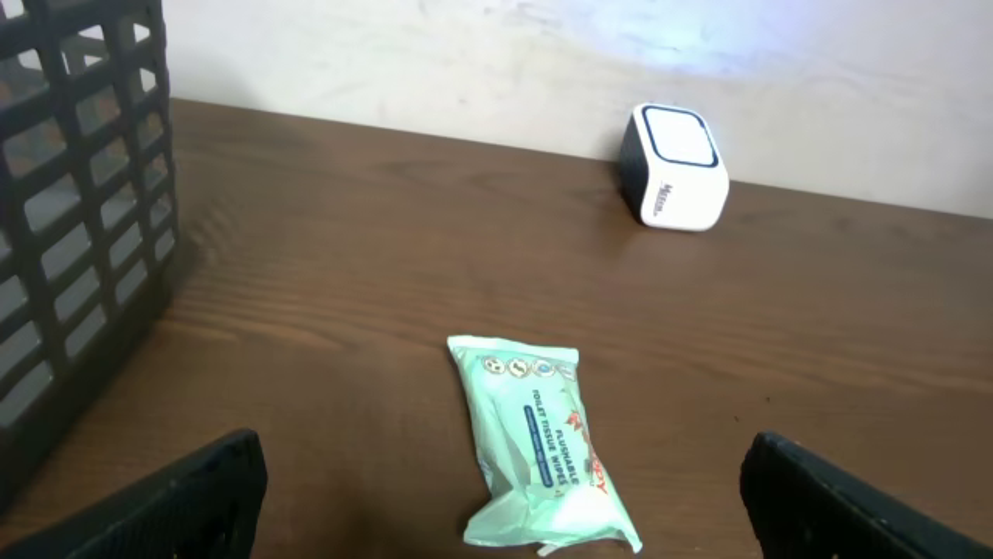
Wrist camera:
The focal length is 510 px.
Input: You're trying to reach the wipes packet. Move left or right? Tell me briefly.
Output: Hmm, right.
Input: up or down in the picture so the gripper points at the wipes packet
Tell me briefly.
Output: Down, in the camera frame.
Input: If the gripper moves 4 centimeters in the direction it points, is it still short of the wipes packet, or not?
Output: Yes.
